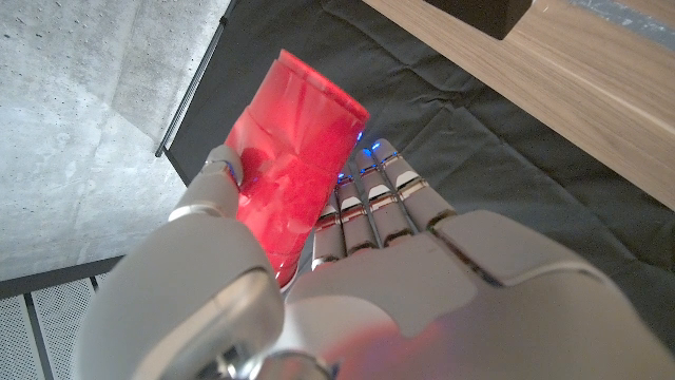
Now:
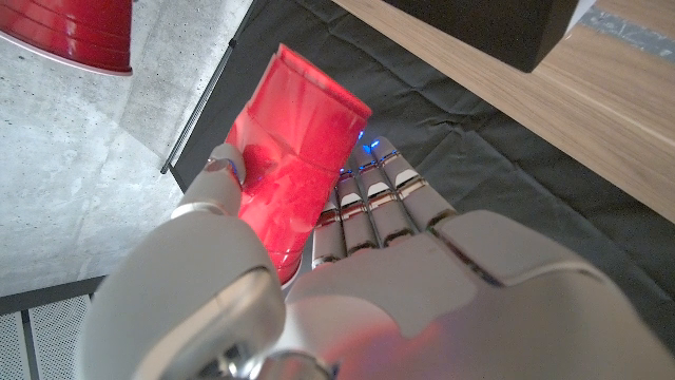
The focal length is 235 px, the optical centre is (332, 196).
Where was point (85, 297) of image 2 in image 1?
[87, 280]
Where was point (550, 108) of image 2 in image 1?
[532, 81]
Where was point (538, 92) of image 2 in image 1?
[521, 65]
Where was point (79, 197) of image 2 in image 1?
[74, 181]
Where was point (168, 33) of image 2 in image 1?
[156, 10]
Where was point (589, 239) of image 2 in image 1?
[566, 206]
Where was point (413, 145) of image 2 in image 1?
[406, 122]
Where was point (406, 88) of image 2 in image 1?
[399, 65]
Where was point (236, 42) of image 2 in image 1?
[227, 20]
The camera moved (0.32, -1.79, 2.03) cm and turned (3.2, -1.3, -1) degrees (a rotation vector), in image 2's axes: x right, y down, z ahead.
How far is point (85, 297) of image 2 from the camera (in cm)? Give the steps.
Match in image 1: (87, 280)
Lens distortion: small, but non-square pixels can throw off triangulation
Estimated depth ≈ 85.7 cm
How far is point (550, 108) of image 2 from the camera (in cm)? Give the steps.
Match in image 1: (532, 81)
Lens distortion: small, but non-square pixels can throw off triangulation
Estimated depth ≈ 31.8 cm
